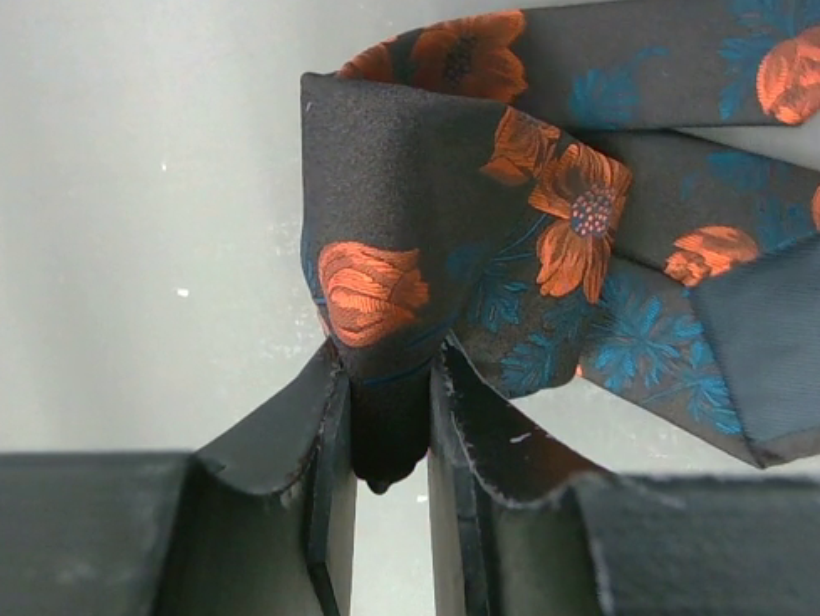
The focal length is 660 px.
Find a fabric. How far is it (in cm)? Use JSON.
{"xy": [508, 198], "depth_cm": 11.5}
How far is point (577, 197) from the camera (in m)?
0.153
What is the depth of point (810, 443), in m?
0.170
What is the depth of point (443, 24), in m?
0.171
